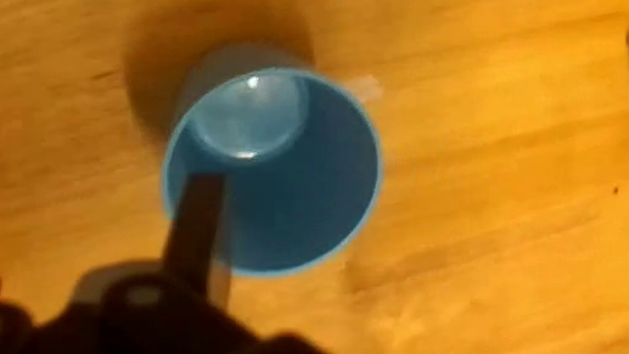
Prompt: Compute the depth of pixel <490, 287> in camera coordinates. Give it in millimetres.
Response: I'd estimate 446mm.

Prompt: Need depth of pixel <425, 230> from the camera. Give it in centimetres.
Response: Estimated at 42.8cm.

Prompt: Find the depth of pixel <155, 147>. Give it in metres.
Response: I'd estimate 0.391m.

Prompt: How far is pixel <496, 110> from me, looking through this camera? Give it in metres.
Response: Somewhere near 0.414m.

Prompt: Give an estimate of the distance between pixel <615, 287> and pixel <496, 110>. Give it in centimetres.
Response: The distance is about 12.1cm.

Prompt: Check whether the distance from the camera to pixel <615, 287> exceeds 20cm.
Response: Yes.

